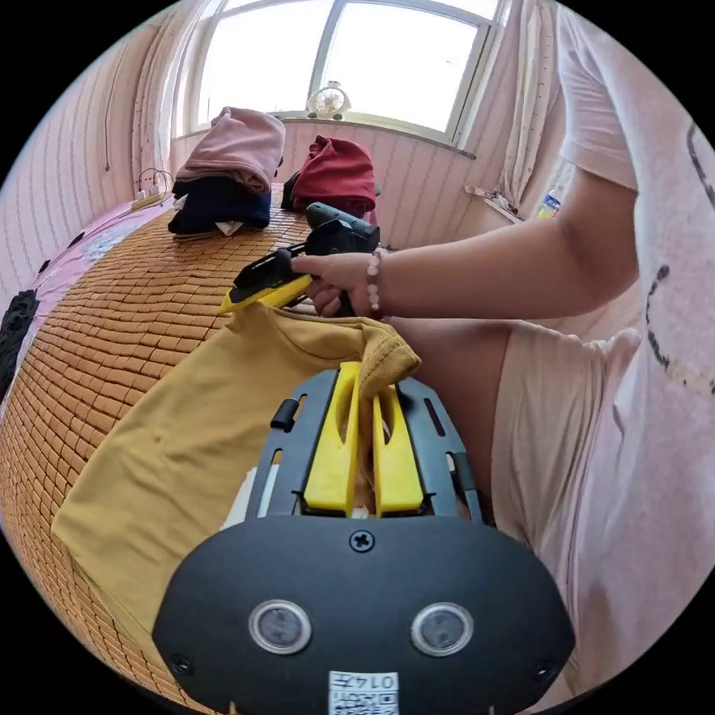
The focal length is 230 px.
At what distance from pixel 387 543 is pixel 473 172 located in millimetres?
1735

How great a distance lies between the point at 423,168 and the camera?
1.120 metres

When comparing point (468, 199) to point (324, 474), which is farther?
point (468, 199)

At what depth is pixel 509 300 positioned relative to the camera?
0.174 m

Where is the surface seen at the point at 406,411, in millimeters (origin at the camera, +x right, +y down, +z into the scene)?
(20, 22, 91)

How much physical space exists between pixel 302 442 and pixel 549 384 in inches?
8.14

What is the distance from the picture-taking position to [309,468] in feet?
0.226

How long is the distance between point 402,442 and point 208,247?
60.8cm

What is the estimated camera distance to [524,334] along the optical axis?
195 mm

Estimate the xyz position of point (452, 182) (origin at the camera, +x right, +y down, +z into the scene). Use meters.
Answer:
(0.596, -1.145, 1.150)

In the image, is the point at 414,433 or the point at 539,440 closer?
the point at 414,433

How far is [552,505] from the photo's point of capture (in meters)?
0.122

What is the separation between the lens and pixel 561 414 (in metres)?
0.141

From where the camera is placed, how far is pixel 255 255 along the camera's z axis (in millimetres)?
436

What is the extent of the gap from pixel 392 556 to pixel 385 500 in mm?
19

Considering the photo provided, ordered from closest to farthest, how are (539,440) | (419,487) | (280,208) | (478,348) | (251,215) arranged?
(419,487), (539,440), (478,348), (251,215), (280,208)

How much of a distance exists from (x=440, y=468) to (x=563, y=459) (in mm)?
160

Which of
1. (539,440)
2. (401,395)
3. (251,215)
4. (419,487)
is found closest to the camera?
(419,487)

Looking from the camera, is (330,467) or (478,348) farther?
(478,348)

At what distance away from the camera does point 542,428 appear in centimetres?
14.9

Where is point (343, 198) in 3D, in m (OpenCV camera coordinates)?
(-0.046, -0.461, 0.574)

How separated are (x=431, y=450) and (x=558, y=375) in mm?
177

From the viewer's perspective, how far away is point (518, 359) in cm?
18.4
